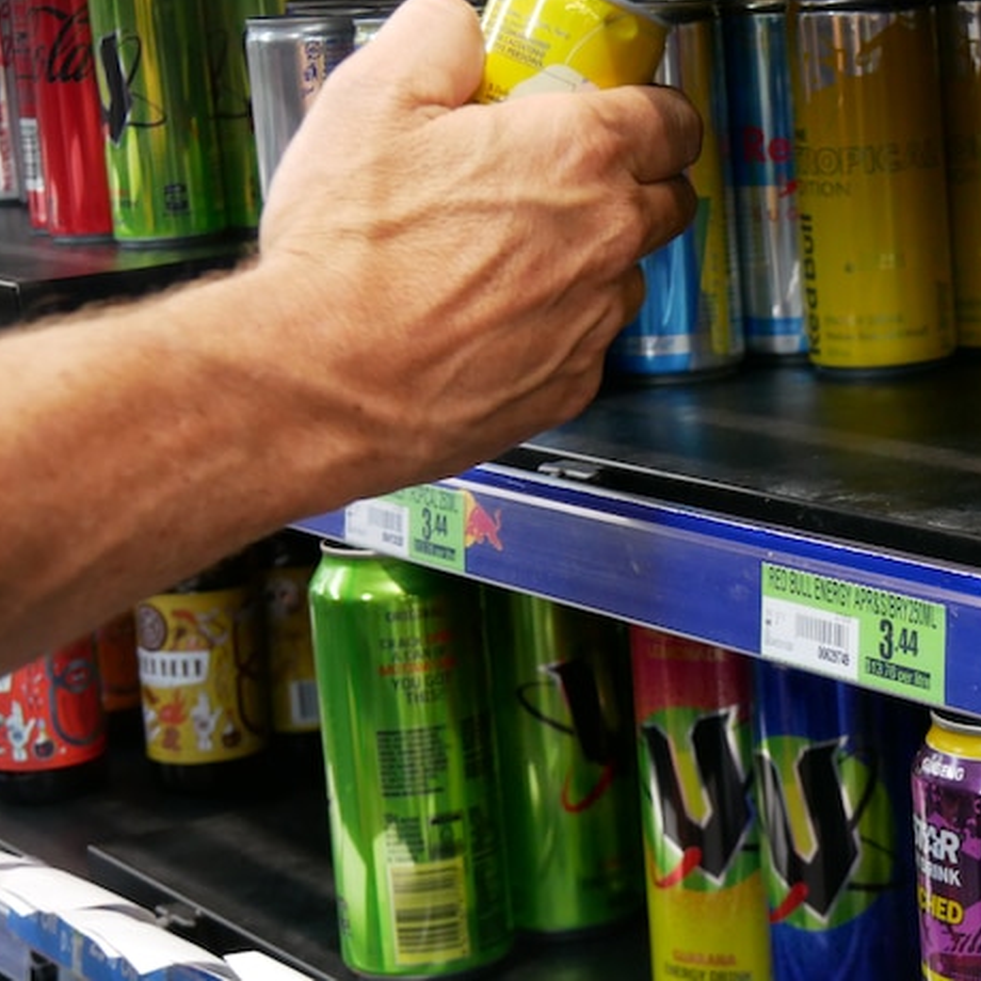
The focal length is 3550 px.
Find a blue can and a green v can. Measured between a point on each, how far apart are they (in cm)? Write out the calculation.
Blue can: pixel (704, 248), depth: about 133.4 cm
Green v can: pixel (410, 766), depth: about 133.2 cm
Difference in the image plane: about 22.4 cm
Depth difference = 133.4 - 133.2 = 0.2 cm
Total distance = sqrt(difference in the image plane^2 + depth difference^2) = sqrt(22.4^2 + 0.2^2) = 22.4 cm
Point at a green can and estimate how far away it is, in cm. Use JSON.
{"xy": [566, 764], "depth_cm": 136.1}
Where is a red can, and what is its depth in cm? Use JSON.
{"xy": [65, 99], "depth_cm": 154.9}
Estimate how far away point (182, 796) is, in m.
1.63
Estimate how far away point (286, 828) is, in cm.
156.3
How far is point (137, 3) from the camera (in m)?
1.50
